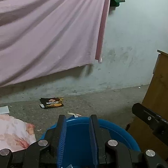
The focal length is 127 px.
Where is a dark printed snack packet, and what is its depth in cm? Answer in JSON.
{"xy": [52, 102], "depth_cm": 118.0}
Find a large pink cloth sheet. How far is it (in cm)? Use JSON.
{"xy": [3, 25], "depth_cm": 70.3}
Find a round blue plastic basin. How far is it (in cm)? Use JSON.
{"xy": [119, 137], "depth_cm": 34.0}
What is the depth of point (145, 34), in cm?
147.0
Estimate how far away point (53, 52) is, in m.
0.962
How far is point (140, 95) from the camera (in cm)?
166.9
